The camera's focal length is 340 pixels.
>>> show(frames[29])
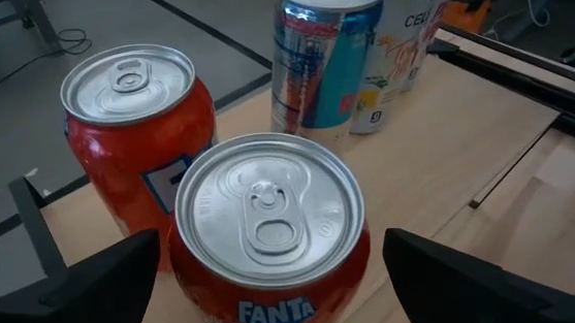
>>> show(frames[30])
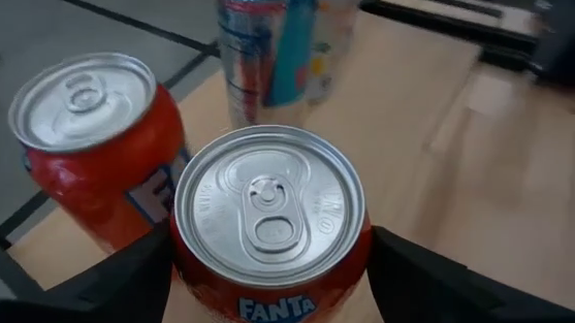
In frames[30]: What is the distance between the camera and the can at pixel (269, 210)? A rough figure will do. 9 centimeters
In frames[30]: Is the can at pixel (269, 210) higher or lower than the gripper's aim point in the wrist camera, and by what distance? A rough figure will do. 2 centimeters up
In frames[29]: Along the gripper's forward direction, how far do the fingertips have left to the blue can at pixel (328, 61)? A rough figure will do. 8 centimeters
